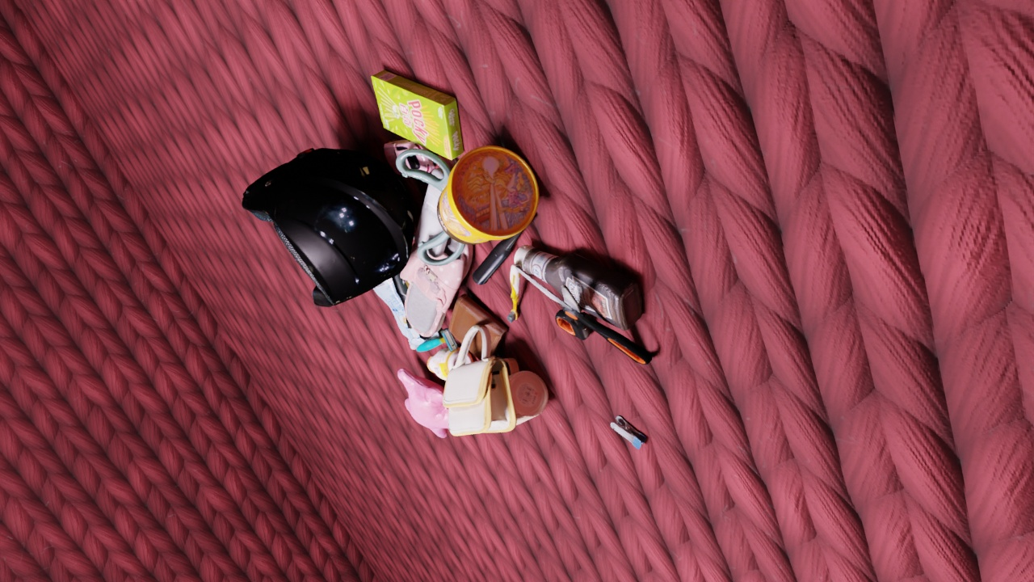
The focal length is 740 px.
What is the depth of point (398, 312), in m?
1.413
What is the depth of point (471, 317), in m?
1.257
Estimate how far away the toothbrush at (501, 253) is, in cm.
107.8
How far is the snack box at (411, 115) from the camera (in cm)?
104.5
